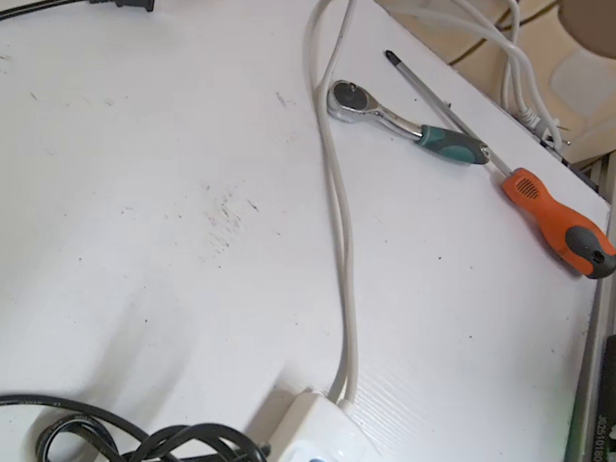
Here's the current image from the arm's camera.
> How distant is point <83, 176> from the power strip at <338, 432> (inches)?
Roughly 8.1 in
> depth of point <97, 80> relative to point <89, 262>, how much more
Give it in inches.
Roughly 1.8 in
> Give me the depth of the power strip at <338, 432>. Give it in inches.
Roughly 10.3 in
> At what distance from the camera does point <83, 176> appear (inches)?
Roughly 10.6 in
> Which of point <110, 444> and point <234, 392> is at the front, depth-wise?
Point <110, 444>
> Is it the case that point <93, 447> lies farther from the camera than point <203, 345>? Yes or no?
No
